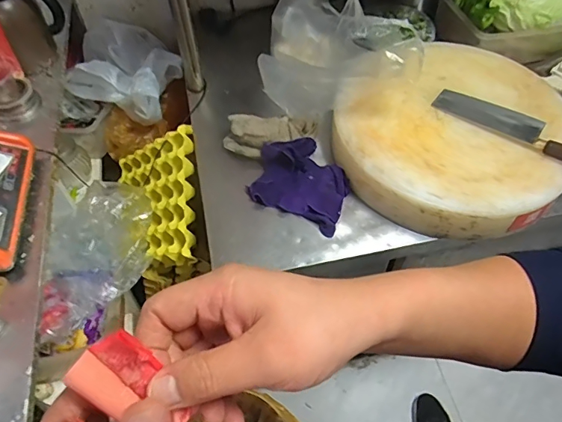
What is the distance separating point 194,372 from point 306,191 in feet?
2.062

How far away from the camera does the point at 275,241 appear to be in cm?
81.5

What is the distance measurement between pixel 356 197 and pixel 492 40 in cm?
52.3

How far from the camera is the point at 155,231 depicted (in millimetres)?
962

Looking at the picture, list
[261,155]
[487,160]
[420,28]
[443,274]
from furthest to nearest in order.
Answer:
[420,28] > [261,155] > [487,160] > [443,274]

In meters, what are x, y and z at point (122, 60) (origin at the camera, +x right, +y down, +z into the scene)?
(-0.375, -0.356, 1.087)

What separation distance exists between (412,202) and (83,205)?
1.760 ft

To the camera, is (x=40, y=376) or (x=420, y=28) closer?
(x=40, y=376)

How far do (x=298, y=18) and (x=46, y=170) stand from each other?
1.821 feet

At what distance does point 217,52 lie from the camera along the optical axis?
1.128m

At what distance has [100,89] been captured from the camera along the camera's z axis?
1.065 meters

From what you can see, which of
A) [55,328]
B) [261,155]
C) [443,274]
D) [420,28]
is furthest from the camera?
[420,28]

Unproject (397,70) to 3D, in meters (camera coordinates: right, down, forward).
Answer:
(0.199, -0.237, 0.753)

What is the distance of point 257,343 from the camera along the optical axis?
0.773ft

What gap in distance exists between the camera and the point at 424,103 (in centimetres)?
89.6

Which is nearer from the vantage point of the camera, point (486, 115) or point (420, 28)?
point (486, 115)

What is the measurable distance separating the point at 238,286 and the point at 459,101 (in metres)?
0.793

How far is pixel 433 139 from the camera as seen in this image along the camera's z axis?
0.831 metres

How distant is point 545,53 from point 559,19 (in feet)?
0.344

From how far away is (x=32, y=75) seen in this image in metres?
0.908

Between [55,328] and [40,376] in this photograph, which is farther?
[40,376]

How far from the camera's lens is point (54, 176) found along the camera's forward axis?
766mm

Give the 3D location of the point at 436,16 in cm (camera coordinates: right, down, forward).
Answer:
(40.8, -51.2, 116.3)
